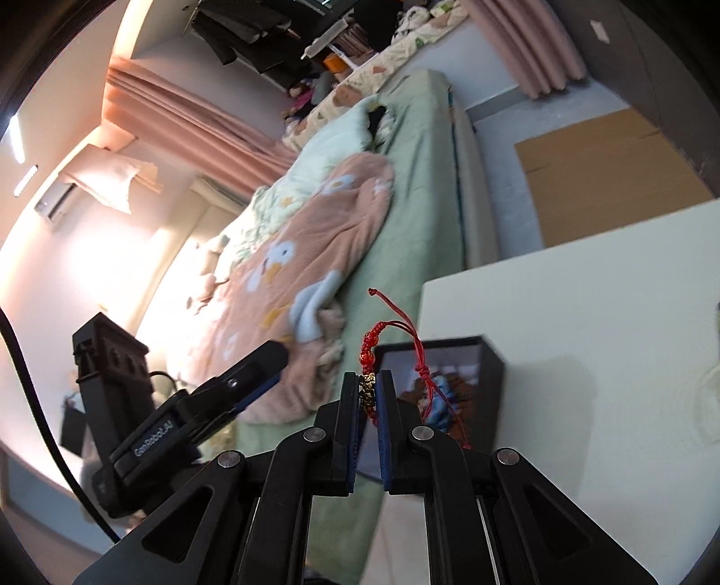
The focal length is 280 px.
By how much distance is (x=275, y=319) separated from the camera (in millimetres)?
404

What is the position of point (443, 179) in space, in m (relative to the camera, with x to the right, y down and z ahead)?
(0.160, -0.264, 0.503)

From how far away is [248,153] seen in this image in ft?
5.230

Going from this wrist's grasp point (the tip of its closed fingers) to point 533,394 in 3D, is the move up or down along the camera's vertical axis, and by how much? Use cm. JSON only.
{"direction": "down", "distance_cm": 2.8}

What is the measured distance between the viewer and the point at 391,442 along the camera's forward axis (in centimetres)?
7.5

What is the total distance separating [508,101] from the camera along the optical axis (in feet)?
3.404

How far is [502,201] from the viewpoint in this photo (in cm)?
86.2

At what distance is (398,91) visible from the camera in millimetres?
964

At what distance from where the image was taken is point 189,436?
10.1 cm

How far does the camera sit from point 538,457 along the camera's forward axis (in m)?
0.149

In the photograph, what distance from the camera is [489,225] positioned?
67.9 cm

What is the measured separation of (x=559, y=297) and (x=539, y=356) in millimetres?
54

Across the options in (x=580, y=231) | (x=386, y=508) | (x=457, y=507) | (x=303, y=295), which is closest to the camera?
(x=457, y=507)

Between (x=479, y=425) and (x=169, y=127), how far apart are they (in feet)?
7.880

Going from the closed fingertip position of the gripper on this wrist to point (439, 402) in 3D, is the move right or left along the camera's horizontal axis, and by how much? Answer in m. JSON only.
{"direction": "right", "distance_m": 0.054}

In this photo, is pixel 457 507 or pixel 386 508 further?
pixel 386 508

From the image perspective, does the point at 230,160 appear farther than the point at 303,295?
Yes

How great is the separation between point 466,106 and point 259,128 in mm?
1413

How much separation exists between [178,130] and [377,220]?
6.663 feet

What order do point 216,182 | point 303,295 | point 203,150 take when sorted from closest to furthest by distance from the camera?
point 303,295 < point 203,150 < point 216,182

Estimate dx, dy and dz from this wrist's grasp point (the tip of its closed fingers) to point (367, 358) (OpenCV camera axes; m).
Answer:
(0.000, -0.012, 0.006)

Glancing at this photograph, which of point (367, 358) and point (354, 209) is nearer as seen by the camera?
point (367, 358)

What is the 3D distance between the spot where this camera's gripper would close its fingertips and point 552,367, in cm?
15.1

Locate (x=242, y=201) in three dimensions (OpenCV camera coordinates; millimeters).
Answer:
(-1052, -935, 2095)

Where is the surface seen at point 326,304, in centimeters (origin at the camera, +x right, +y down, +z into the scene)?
(-5.6, -0.8, 40.5)

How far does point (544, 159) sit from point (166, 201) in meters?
2.534

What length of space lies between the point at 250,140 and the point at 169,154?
2.702ft
